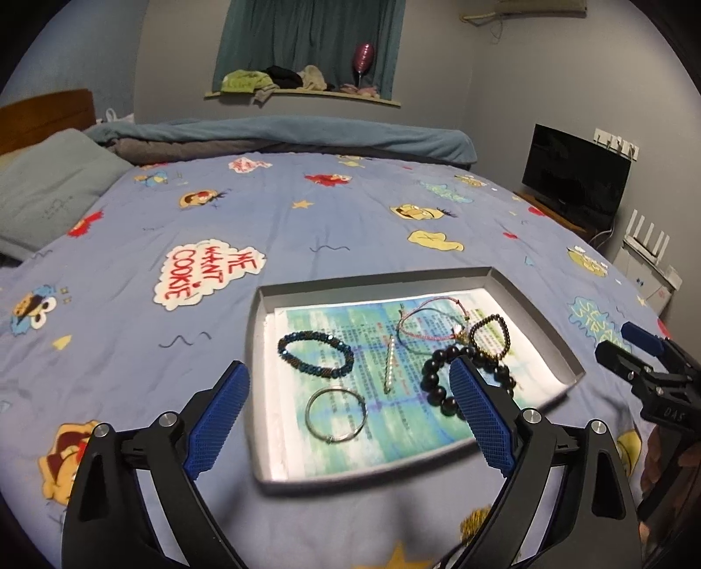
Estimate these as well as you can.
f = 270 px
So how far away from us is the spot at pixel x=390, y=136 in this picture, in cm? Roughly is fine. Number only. 102
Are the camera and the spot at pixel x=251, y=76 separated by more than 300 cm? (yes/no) No
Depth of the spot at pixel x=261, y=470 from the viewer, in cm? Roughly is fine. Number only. 13
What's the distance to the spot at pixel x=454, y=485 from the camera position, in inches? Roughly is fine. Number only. 6
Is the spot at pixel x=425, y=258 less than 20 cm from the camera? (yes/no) No
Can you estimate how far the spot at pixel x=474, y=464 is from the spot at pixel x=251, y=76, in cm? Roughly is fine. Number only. 236
